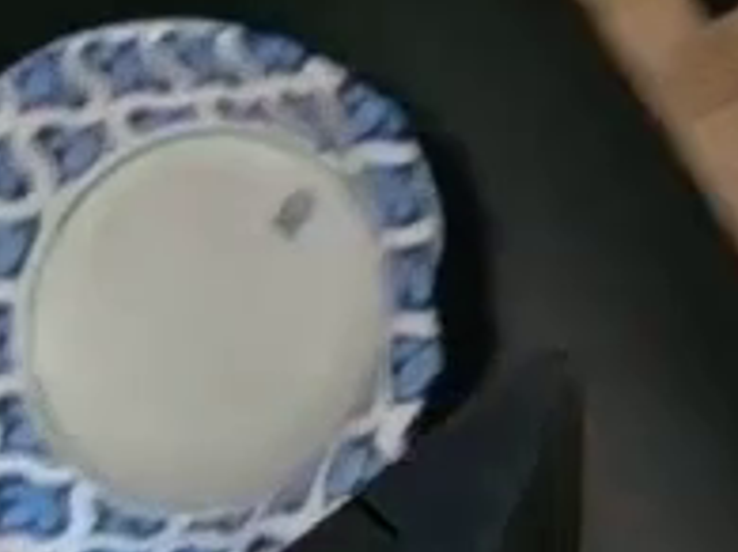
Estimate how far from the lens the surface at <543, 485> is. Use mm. about 79 mm
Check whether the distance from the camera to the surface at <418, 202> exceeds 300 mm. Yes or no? yes
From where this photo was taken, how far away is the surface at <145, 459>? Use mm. about 442 mm
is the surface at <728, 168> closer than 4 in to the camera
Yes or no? no
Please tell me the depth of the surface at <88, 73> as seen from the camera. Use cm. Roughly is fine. about 43 cm
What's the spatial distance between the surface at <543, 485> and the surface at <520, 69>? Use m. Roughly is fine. about 0.35 m
